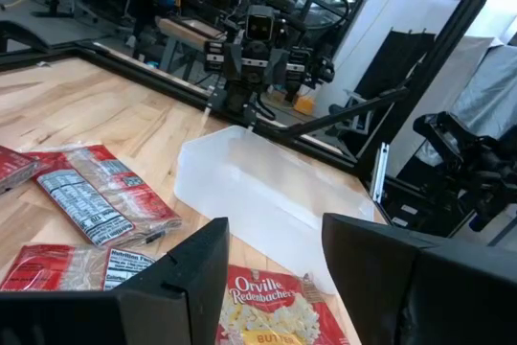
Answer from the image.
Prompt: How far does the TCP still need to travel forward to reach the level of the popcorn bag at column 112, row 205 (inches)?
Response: Around 8.1 in to go.

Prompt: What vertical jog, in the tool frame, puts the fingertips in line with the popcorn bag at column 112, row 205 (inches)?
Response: It's 3.5 in down.

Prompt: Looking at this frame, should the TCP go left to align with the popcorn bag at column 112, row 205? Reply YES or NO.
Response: YES

